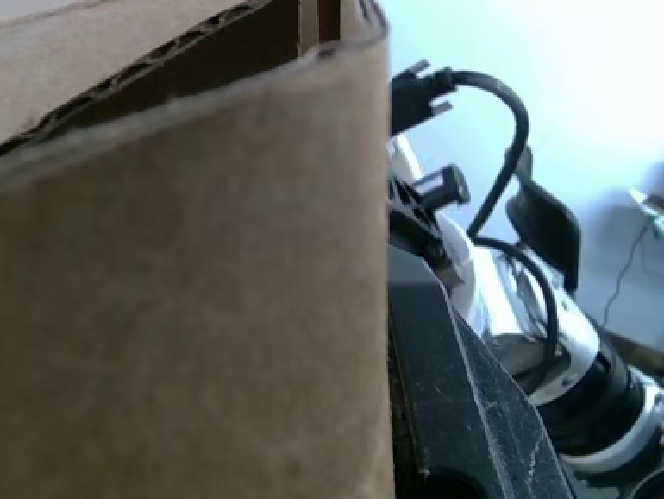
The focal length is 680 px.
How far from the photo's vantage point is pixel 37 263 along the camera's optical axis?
0.048m

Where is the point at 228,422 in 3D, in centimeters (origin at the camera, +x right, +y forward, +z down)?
(-0.8, 5.6, 1.4)

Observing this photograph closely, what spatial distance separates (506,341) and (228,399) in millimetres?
261

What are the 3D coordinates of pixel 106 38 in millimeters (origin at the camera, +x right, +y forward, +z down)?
(-26, 74, -24)

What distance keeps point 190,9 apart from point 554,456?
6.0 cm

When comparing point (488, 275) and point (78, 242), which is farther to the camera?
point (488, 275)

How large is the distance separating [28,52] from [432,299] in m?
0.055

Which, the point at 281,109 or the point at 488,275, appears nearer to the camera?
the point at 281,109

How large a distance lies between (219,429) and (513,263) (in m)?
0.296

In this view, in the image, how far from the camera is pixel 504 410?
0.223 feet

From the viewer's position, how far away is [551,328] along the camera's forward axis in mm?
320

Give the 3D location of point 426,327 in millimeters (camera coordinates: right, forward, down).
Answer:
(10, 73, 8)

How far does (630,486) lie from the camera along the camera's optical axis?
381mm

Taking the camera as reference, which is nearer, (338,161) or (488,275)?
(338,161)

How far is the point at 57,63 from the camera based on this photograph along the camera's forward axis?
0.073m

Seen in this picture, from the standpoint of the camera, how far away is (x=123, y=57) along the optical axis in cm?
7.1

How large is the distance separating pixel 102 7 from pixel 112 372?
0.168ft

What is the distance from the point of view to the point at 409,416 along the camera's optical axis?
65 millimetres

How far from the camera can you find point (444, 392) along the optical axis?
67 mm

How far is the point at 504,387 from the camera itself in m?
0.070
